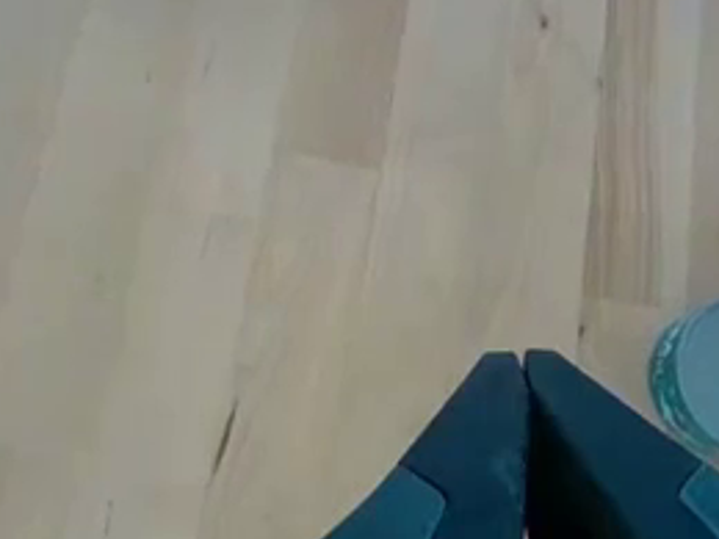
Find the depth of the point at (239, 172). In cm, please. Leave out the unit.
38.8
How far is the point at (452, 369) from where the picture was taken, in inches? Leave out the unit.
14.6
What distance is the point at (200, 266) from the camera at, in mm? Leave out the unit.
378
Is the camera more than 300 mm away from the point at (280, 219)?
Yes.
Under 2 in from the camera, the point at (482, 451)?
No.
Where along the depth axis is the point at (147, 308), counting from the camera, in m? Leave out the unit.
0.372
